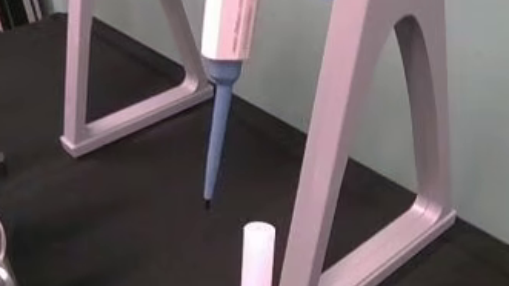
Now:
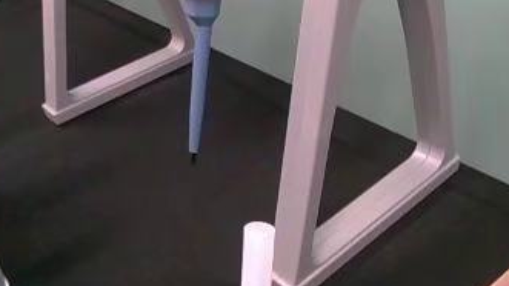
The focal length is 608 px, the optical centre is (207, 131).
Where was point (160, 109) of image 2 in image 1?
[173, 149]
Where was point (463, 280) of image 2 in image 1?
out of view
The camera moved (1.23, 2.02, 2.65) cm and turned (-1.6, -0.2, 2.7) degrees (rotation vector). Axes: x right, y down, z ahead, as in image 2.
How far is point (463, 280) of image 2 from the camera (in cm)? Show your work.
In image 1: out of view, so can't triangulate
Depth by eye ≈ 34.4 cm
